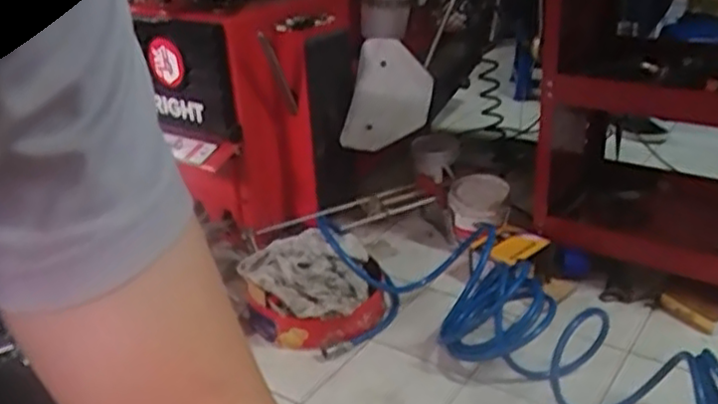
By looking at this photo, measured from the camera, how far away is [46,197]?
0.788 ft

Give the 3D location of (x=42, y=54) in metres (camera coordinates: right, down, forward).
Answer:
(-0.102, -0.048, 0.226)

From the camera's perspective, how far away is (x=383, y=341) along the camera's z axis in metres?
1.23

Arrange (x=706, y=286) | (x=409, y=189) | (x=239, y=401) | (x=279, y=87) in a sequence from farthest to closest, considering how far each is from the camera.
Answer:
1. (x=409, y=189)
2. (x=279, y=87)
3. (x=706, y=286)
4. (x=239, y=401)

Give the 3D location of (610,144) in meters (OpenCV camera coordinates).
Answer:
(0.552, -0.126, 1.546)

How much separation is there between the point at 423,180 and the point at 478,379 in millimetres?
500

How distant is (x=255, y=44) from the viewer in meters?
1.26

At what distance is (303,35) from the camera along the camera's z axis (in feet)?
4.25

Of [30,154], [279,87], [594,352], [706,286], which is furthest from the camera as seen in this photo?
[279,87]

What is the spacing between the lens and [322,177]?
139.6 cm

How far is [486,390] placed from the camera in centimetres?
109.2

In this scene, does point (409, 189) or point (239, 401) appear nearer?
point (239, 401)

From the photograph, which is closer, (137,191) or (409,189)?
(137,191)

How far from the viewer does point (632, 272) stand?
1.23 meters

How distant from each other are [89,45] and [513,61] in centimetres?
193.4

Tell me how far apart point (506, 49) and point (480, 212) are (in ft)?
2.88

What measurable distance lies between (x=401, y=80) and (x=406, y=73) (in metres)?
0.02

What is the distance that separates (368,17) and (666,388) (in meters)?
0.87

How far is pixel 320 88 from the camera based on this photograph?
4.369ft

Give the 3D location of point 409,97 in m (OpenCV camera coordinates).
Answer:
(0.092, -0.192, 1.285)

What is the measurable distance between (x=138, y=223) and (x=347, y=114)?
1110mm

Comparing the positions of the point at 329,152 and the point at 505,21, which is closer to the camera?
the point at 329,152

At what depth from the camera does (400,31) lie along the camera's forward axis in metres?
1.38
